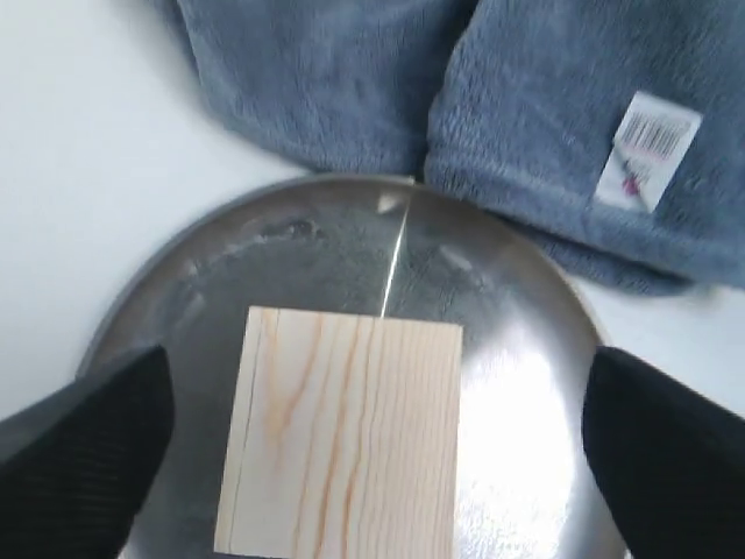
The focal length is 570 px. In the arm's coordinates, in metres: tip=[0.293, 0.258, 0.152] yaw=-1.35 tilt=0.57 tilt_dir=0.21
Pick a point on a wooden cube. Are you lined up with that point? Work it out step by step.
Wooden cube: pixel (343, 431)
Going straight down, the gripper lands at: (368, 403)
Error right in the picture ≈ -0.008 m
Error up in the picture ≈ -0.009 m
Picture right, in the arm's axes = (cos(yaw), sin(yaw)) = (cos(-1.35), sin(-1.35)) = (0.219, -0.976)
Picture up, in the arm's axes = (-sin(yaw), cos(yaw)) = (0.976, 0.219)
Move = error right × picture right + error up × picture up = -0.008 × (0.219, -0.976) + (-0.009) × (0.976, 0.219) = (-0.011, 0.006) m
Goal = tip + move = (0.293, 0.258) + (-0.011, 0.006) = (0.282, 0.264) m
Distance to move = √((-0.011)² + 0.006²) = 0.013 m
Lined up (within 0.02 m)? 0.013 < 0.02, so yes
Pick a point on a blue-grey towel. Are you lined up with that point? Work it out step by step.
Blue-grey towel: pixel (524, 140)
Going straight down, the gripper lands at: (368, 403)
Error right in the picture ≈ 0.068 m
Error up in the picture ≈ 0.113 m
Picture right, in the arm's axes = (cos(yaw), sin(yaw)) = (cos(-1.35), sin(-1.35)) = (0.219, -0.976)
Picture up, in the arm's axes = (-sin(yaw), cos(yaw)) = (0.976, 0.219)
Move = error right × picture right + error up × picture up = 0.068 × (0.219, -0.976) + 0.113 × (0.976, 0.219) = (0.125, -0.042) m
Goal = tip + move = (0.293, 0.258) + (0.125, -0.042) = (0.418, 0.216) m
Distance to move = √(0.125² + (-0.042)²) = 0.132 m
Lined up (within 0.02 m)? 0.132 ≥ 0.02, so no
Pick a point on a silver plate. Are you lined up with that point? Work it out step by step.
Silver plate: pixel (279, 250)
Going straight down, the gripper lands at: (368, 403)
Error right in the picture ≈ -0.043 m
Error up in the picture ≈ 0.071 m
Picture right, in the arm's axes = (cos(yaw), sin(yaw)) = (cos(-1.35), sin(-1.35)) = (0.219, -0.976)
Picture up, in the arm's axes = (-sin(yaw), cos(yaw)) = (0.976, 0.219)
Move = error right × picture right + error up × picture up = -0.043 × (0.219, -0.976) + 0.071 × (0.976, 0.219) = (0.060, 0.058) m
Goal = tip + move = (0.293, 0.258) + (0.060, 0.058) = (0.353, 0.316) m
Distance to move = √(0.060² + 0.058²) = 0.083 m
Lined up (within 0.02 m)? 0.083 ≥ 0.02, so no
